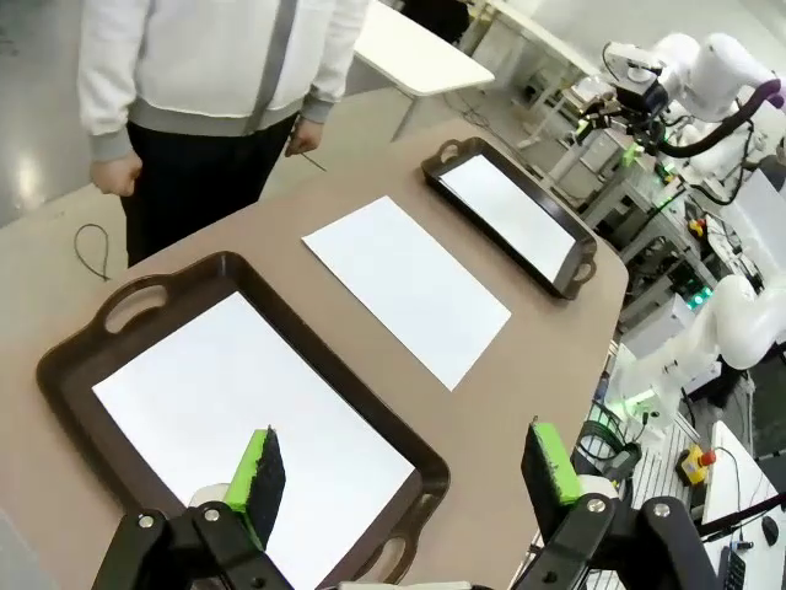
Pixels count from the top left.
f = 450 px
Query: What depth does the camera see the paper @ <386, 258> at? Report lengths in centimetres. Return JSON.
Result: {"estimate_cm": 66.6}
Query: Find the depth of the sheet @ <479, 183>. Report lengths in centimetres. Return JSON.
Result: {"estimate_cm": 90.3}
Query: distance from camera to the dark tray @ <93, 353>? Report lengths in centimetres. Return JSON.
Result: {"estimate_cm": 39.7}
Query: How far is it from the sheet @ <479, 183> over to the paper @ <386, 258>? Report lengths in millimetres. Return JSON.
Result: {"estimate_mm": 357}
